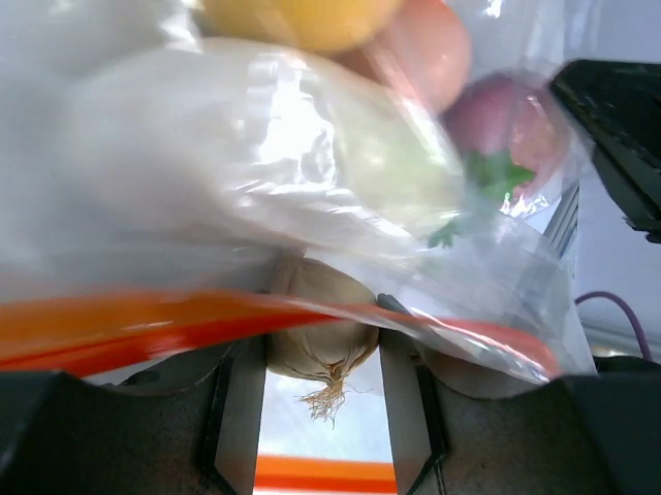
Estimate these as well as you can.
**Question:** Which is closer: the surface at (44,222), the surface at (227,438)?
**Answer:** surface at (227,438)

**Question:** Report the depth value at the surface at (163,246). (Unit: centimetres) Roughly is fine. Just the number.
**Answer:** 12

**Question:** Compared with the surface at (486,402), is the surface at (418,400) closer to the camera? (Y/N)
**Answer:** N

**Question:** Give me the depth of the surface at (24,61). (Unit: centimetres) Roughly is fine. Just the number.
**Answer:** 9

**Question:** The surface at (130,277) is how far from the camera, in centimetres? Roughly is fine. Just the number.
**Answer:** 12

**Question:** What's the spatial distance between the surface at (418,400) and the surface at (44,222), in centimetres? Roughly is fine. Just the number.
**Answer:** 10

